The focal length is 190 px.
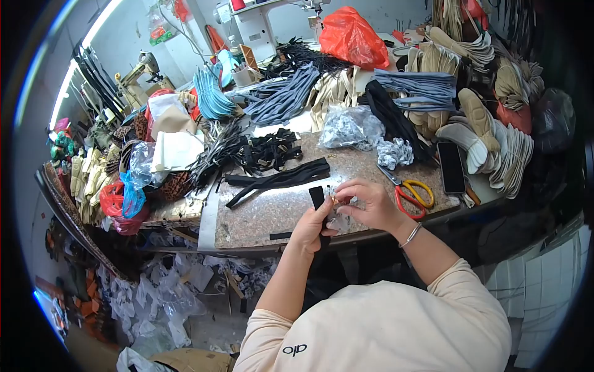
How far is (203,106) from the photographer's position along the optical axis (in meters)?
0.689

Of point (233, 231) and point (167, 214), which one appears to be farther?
point (167, 214)

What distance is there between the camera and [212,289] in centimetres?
105.5

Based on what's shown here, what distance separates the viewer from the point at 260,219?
48.6 cm

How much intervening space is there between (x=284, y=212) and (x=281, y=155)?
172 mm

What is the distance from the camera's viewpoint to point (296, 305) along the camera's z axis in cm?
32.0

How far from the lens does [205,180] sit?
1.912 ft

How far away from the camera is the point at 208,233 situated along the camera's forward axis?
1.671ft

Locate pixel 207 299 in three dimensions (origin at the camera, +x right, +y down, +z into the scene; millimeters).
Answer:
(-722, 868, 1071)

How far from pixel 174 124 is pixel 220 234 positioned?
20.69 inches

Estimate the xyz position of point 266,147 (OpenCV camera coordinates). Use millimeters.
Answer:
(-120, -103, 573)

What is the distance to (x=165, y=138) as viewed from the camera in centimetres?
58.2

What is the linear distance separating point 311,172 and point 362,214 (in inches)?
9.21

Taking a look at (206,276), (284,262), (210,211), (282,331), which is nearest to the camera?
(282,331)

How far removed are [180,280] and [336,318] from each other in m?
1.438

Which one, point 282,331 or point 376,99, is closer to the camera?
point 282,331

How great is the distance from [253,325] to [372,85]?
724 millimetres

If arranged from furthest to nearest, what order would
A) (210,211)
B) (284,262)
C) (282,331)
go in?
1. (210,211)
2. (284,262)
3. (282,331)

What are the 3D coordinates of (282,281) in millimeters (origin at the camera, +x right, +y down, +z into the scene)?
(-44, 192, 327)

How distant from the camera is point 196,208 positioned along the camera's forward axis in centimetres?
55.9

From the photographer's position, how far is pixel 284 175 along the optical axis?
20.42 inches

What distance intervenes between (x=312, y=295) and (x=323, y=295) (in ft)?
0.101
